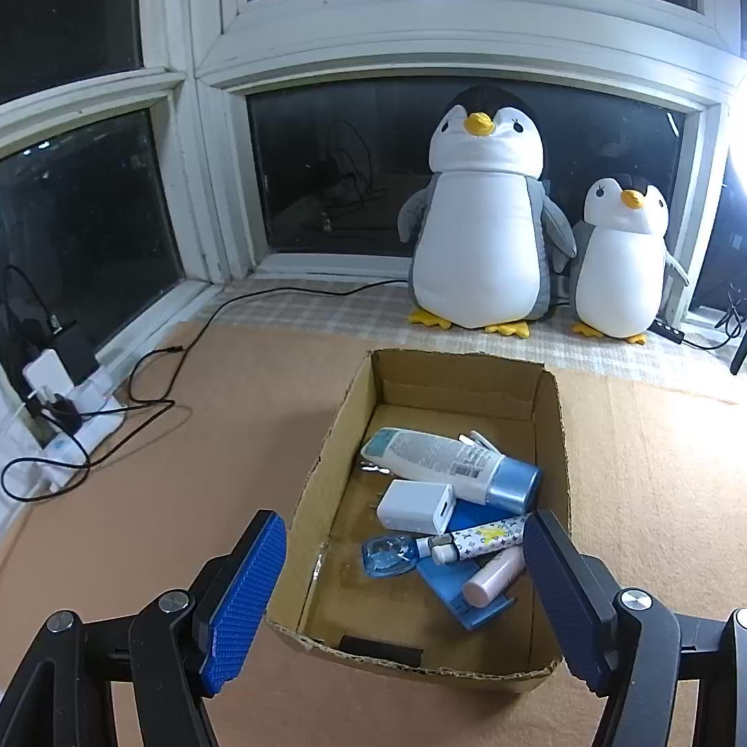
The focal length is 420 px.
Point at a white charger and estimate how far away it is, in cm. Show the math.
Location: (422, 508)
Edge pixels: (379, 504), (454, 510)
Size in pixels = √((454 - 379)² + (510 - 504)²) = 75 px
Actual size ≈ 5.4 cm
Distance from the camera = focal length × actual size / size in pixels = 420 × 5.4 / 75 = 30.2 cm
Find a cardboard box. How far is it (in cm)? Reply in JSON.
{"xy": [327, 601], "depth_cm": 26.5}
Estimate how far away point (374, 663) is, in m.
0.184
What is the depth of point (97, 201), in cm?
40.8
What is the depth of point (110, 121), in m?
0.372
